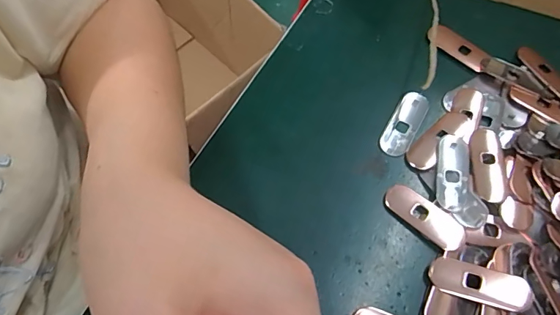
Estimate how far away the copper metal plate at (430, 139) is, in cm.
26.5
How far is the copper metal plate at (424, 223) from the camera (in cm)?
24.6
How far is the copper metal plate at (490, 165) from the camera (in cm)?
25.4
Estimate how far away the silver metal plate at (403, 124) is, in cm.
27.2
